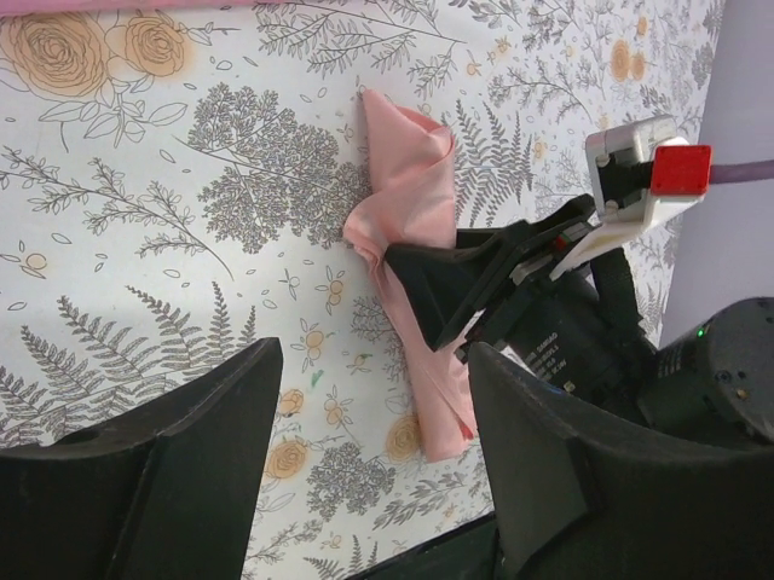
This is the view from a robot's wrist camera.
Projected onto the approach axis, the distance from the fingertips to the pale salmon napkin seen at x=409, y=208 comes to 15.4 cm.
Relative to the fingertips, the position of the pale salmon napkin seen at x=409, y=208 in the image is higher.
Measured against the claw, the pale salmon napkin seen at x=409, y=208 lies right.
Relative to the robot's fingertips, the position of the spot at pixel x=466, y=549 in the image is lower.
